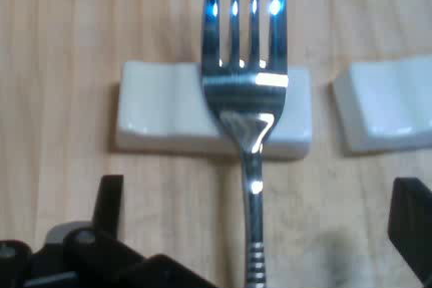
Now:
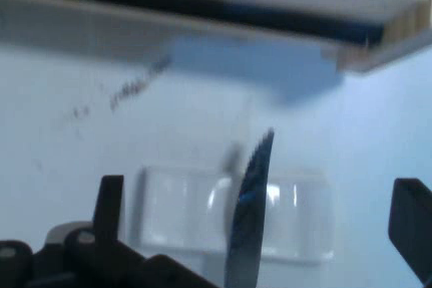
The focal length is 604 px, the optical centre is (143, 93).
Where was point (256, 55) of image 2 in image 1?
out of view
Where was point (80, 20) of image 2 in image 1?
out of view
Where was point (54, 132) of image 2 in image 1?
out of view
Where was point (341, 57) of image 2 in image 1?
out of view
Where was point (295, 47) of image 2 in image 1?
out of view
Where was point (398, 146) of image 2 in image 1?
out of view
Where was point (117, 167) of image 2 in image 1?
out of view
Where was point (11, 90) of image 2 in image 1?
out of view
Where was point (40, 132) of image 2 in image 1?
out of view
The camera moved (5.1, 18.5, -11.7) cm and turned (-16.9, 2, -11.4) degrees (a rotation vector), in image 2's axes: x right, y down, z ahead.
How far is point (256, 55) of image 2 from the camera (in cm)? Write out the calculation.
Same point in image 1: out of view, so can't triangulate
Depth ≈ 35.3 cm
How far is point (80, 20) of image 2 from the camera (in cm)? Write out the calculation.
Same point in image 1: out of view, so can't triangulate
Depth ≈ 35.0 cm
